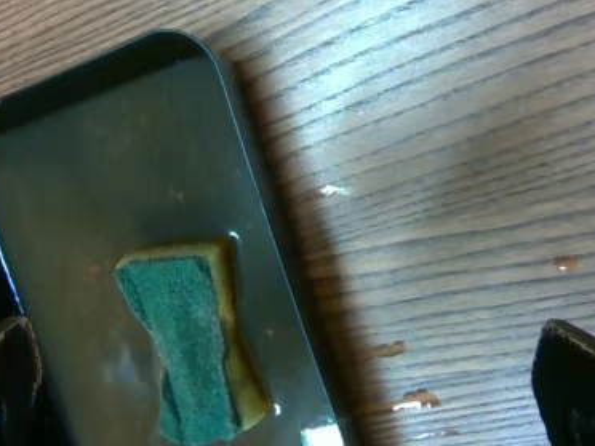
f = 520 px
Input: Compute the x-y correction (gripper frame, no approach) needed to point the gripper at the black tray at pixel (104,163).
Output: 94 mm to the left, 45 mm down
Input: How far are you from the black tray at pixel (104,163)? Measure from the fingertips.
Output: about 201 mm
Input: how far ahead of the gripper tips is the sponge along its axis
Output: about 126 mm
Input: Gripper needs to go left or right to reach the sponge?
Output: left
